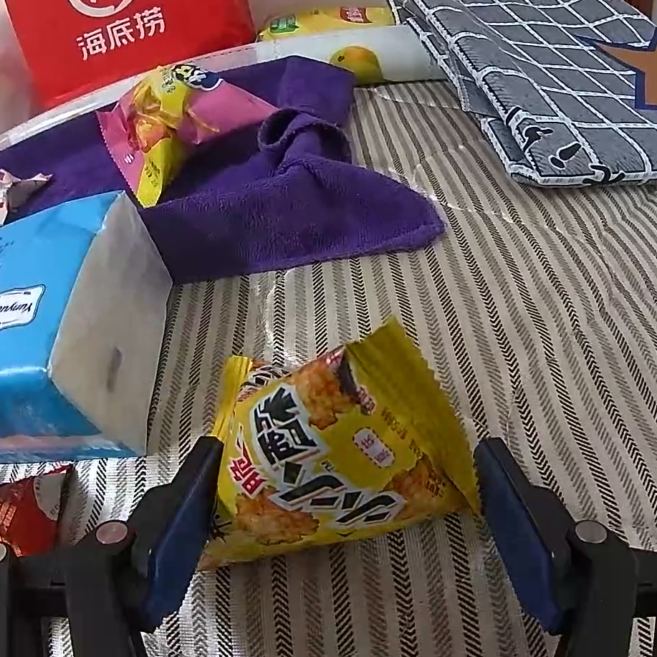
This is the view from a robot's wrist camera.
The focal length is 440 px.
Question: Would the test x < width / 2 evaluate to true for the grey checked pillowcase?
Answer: No

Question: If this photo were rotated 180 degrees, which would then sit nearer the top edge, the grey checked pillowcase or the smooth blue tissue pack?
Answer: The smooth blue tissue pack

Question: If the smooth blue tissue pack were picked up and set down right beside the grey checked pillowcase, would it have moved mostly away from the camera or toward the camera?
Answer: Away from the camera

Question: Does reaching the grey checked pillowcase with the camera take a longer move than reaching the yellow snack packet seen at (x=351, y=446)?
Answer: Yes

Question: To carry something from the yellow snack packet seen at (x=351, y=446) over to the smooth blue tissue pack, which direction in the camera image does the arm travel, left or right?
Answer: Left

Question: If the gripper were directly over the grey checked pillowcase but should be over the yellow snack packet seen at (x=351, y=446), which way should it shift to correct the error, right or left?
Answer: Left

